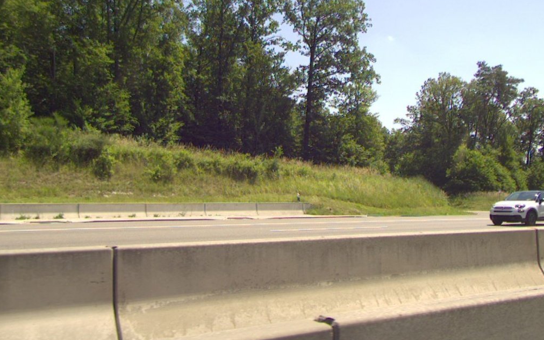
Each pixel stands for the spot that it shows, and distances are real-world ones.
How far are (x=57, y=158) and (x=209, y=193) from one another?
9.09 metres

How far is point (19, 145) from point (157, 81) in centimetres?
1817

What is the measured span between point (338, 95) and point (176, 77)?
63.7 feet

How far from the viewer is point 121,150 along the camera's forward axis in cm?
3291

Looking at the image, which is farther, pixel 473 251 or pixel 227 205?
pixel 227 205

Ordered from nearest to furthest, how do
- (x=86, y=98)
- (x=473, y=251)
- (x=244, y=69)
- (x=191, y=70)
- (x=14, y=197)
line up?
(x=473, y=251) → (x=14, y=197) → (x=86, y=98) → (x=244, y=69) → (x=191, y=70)

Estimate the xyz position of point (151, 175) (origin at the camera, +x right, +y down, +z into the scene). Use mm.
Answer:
(-7442, 343, 32226)

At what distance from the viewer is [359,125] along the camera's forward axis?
205 ft

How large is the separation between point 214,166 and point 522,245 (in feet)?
95.2

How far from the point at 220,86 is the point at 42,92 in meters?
17.3

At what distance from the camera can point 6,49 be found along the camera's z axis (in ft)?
124

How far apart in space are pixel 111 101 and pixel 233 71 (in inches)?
910

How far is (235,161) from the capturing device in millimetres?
35868

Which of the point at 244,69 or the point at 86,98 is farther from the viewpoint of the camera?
the point at 244,69

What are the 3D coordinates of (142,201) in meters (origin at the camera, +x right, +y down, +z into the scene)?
(-6.80, 1.57, 27.38)

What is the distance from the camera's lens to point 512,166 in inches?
3117

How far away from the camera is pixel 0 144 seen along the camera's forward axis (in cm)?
2946

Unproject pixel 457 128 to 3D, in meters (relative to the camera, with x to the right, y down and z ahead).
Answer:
(27.50, -5.96, 80.84)

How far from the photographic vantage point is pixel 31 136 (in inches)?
1168

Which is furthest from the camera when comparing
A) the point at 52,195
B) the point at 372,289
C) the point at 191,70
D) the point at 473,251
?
the point at 191,70

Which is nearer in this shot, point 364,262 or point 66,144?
point 364,262

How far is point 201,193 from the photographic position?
105 ft

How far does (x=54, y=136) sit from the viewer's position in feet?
97.9
